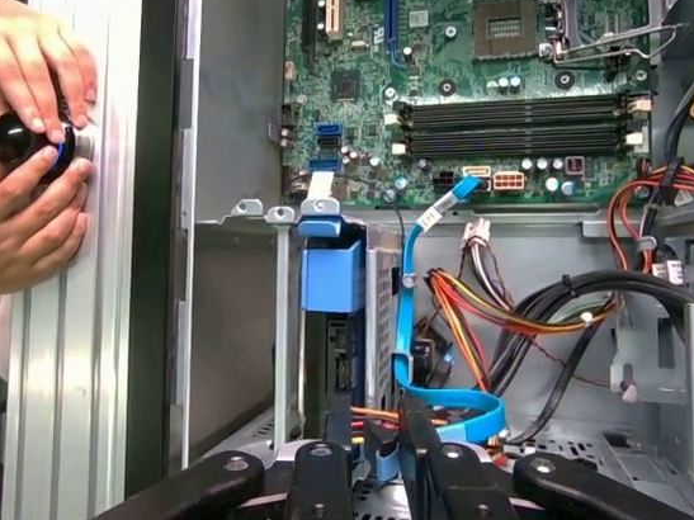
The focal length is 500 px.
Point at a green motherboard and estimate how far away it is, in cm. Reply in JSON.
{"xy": [425, 83], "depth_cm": 35.0}
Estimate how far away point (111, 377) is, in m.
0.426
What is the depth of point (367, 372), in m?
0.217
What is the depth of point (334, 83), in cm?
36.7
